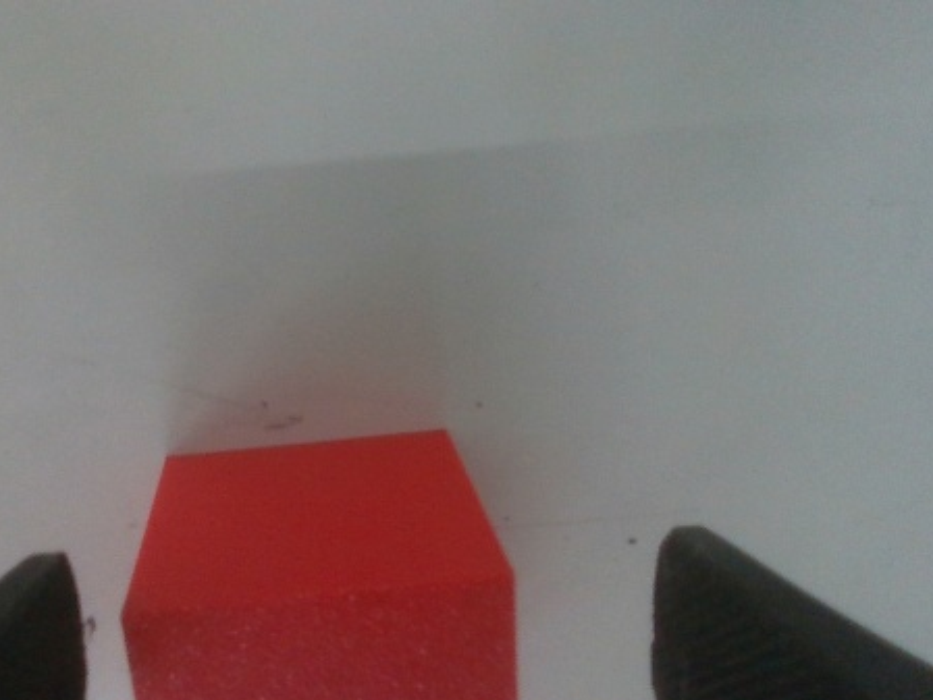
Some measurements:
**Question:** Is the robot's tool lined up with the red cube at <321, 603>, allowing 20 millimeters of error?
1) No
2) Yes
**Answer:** 2

